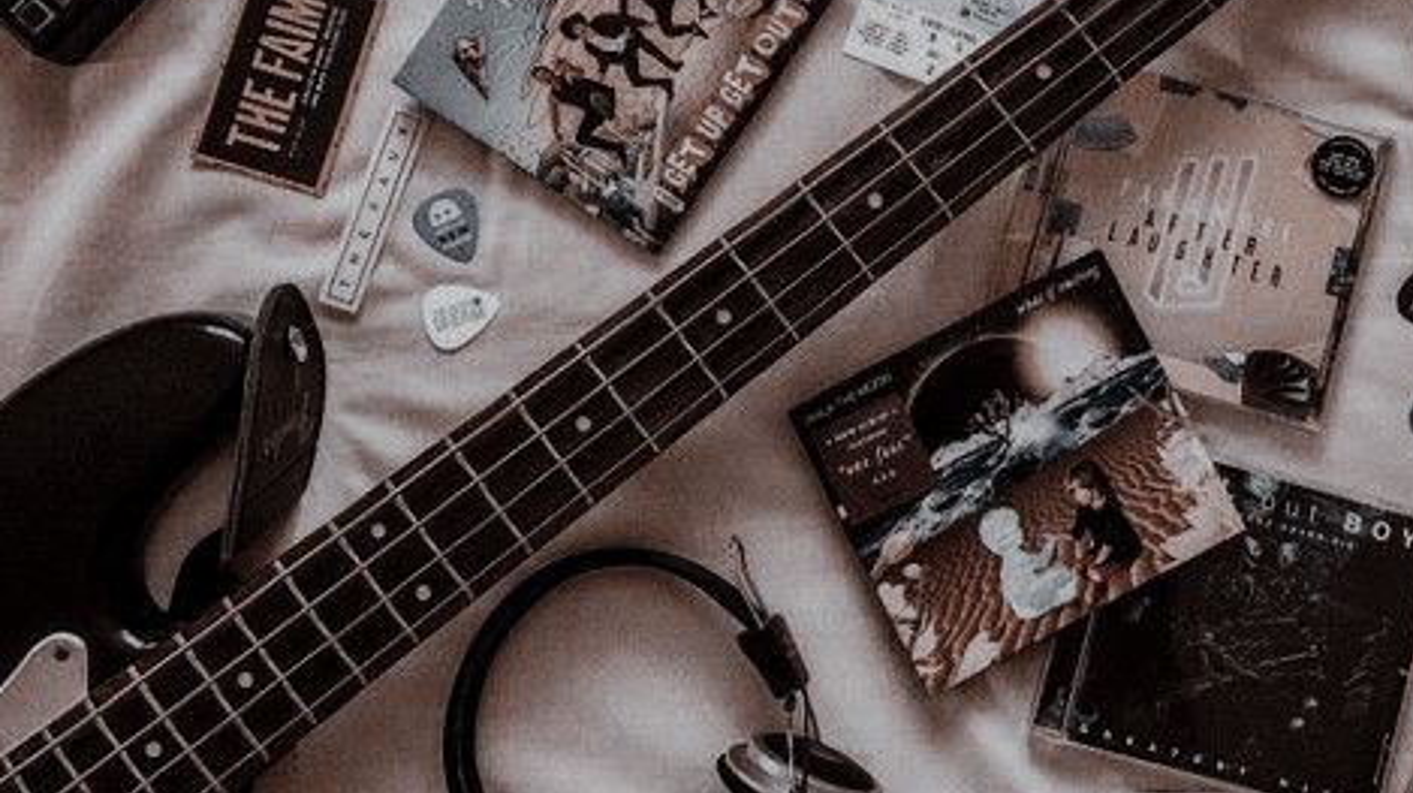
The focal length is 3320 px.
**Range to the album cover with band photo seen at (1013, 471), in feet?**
4.3

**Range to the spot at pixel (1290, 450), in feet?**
4.3

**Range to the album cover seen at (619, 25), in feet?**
4.3

